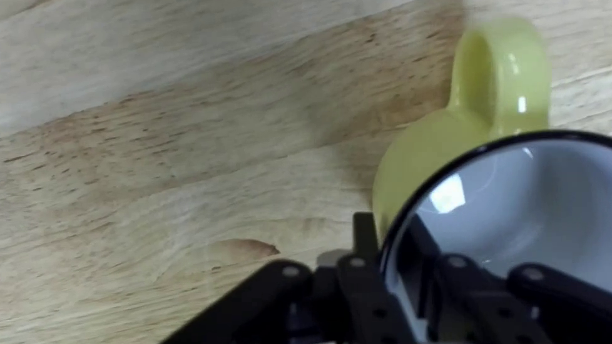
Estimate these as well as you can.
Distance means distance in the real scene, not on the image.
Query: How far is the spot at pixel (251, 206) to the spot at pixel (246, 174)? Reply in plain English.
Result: roughly 0.7 in
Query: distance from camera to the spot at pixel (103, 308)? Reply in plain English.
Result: Maybe 10.6 in.
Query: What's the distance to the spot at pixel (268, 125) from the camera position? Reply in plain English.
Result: About 8.9 in.
